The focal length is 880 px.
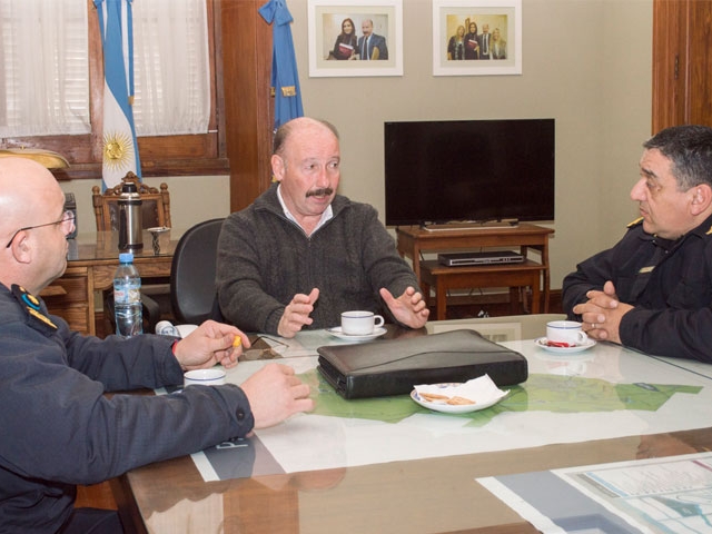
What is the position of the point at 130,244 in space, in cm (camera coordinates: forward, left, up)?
(418, 107, 11)

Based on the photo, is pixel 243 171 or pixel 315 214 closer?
pixel 315 214

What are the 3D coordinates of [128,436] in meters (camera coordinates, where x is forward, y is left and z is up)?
(1.33, 0.34, -0.25)

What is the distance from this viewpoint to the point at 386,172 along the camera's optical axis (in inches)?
228

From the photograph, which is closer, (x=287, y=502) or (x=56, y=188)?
(x=287, y=502)

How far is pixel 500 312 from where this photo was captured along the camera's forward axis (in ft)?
20.7

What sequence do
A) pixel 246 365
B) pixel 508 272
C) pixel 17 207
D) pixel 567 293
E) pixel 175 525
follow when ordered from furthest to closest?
1. pixel 508 272
2. pixel 567 293
3. pixel 246 365
4. pixel 17 207
5. pixel 175 525

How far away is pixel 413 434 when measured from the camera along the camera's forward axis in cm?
148

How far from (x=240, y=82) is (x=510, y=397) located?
4.75m

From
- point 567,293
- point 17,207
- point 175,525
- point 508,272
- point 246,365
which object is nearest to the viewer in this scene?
point 175,525

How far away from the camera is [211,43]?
6.37 meters

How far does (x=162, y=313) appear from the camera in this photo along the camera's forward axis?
409 cm

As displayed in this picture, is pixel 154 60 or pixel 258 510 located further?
pixel 154 60

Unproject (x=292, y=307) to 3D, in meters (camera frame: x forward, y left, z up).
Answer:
(2.24, 0.16, -0.10)

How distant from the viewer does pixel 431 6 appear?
19.6ft

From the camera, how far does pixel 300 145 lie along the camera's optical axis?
286cm

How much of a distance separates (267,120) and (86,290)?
7.27 ft

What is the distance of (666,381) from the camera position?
1798mm

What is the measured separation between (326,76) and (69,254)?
2546mm

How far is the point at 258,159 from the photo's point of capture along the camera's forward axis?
18.6 feet

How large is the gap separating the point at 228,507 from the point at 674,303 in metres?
1.51

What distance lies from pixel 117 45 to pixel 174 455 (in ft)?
16.3

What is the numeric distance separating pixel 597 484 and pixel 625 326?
90cm
